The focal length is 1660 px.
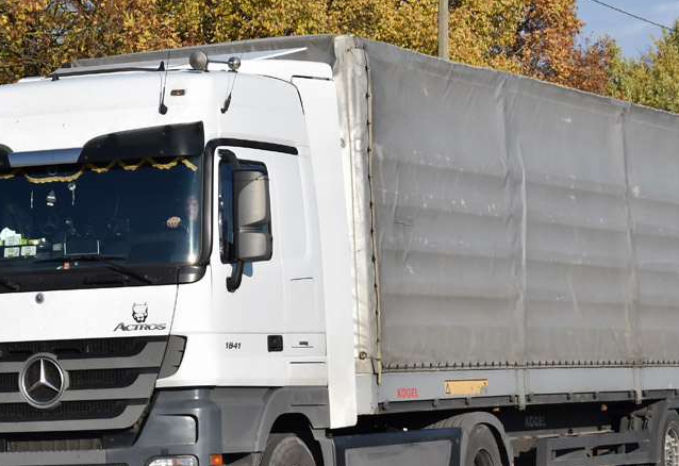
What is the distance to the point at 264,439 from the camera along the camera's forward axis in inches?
424

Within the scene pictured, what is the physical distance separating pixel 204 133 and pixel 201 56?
0.70m

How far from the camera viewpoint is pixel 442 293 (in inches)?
513

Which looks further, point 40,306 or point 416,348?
point 416,348

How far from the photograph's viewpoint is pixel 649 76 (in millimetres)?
59911

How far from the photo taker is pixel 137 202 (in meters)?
10.5

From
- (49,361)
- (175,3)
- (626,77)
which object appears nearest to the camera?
(49,361)

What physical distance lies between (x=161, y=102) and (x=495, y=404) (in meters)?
4.37

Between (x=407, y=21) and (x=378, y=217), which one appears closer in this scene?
(x=378, y=217)

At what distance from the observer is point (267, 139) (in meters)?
11.2

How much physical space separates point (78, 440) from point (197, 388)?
2.78 ft

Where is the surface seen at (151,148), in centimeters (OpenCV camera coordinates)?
(-121, -54, 1062)

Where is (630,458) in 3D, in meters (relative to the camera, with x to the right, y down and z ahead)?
(2.83, 2.19, 16.24)

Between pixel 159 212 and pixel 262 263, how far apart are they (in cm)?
83

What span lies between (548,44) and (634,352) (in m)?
44.3

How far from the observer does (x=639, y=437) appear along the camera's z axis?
1629 cm

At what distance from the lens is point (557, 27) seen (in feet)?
199

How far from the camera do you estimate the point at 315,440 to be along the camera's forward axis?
37.7 feet

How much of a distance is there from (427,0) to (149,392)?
106 feet

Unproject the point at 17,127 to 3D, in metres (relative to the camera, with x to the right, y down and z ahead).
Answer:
(-2.16, -0.71, 11.06)

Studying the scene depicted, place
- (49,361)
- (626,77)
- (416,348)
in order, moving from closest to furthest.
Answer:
(49,361) < (416,348) < (626,77)

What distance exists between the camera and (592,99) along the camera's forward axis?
15743 mm
